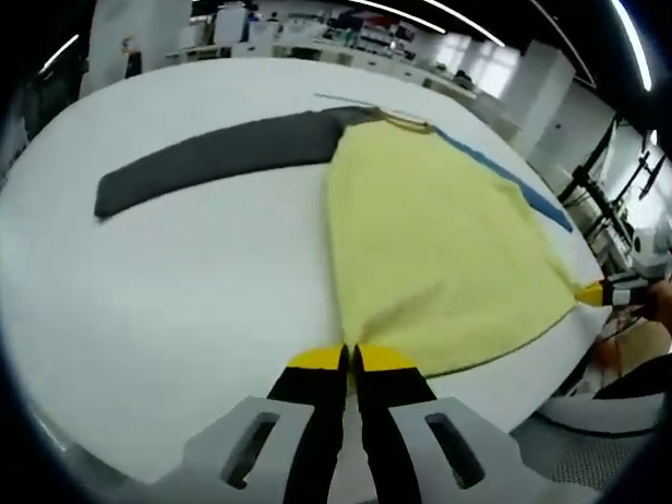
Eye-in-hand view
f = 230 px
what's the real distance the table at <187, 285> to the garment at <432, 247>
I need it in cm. ~19.4 cm
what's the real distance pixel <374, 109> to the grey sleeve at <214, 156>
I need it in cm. ~30.4 cm
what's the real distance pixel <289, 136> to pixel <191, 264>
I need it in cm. ~19.7 cm
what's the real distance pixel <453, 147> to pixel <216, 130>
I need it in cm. ~39.7 cm
